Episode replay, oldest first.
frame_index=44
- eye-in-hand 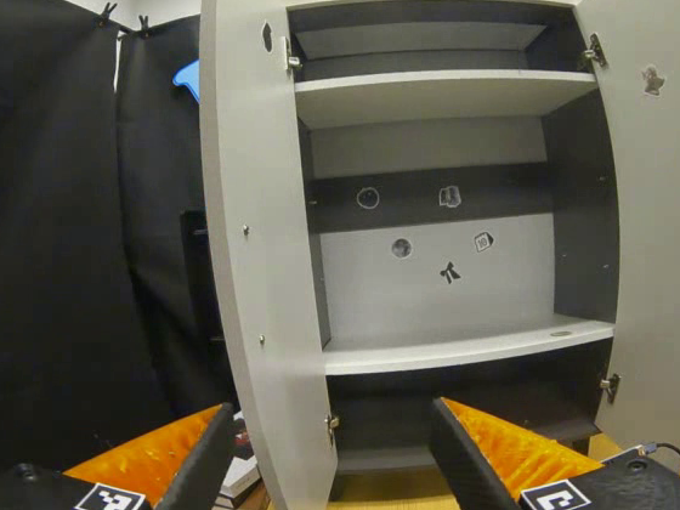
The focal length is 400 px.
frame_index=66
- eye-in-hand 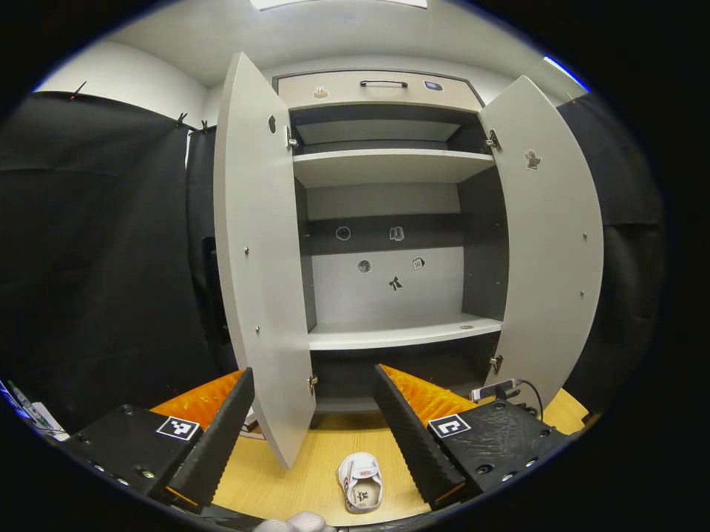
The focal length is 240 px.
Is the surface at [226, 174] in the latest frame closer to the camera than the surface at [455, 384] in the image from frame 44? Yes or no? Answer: Yes.
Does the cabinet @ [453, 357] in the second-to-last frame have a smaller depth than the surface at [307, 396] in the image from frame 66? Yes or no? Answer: No.
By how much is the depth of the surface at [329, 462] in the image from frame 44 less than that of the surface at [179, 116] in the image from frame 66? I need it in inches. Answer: 6.7
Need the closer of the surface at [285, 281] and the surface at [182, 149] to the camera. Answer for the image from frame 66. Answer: surface at [285, 281]
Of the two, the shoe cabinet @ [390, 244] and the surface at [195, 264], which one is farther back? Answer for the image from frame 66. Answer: surface at [195, 264]
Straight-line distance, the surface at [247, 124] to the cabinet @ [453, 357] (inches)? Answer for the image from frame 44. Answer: 16.2
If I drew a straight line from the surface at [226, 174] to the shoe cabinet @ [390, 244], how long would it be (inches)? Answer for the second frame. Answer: 22.0
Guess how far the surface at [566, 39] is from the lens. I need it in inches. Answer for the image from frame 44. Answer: 18.1
